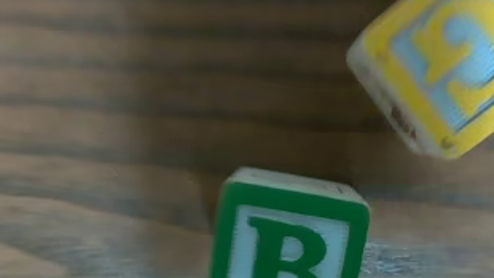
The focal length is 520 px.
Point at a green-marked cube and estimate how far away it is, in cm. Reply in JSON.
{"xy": [294, 221], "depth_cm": 10.4}
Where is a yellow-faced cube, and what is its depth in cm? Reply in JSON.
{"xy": [467, 50], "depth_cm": 9.7}
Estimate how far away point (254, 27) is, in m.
0.127
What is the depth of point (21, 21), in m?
0.131
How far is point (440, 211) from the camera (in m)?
0.132
